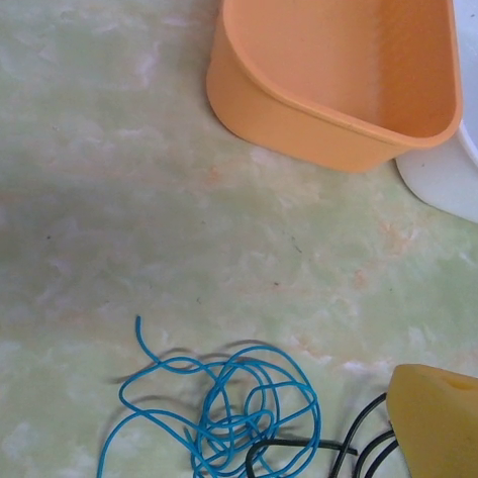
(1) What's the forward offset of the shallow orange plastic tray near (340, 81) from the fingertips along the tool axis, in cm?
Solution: The shallow orange plastic tray near (340, 81): 26.7 centimeters.
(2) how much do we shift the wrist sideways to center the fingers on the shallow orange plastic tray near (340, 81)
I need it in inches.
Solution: Estimate: 4.6 inches to the right.
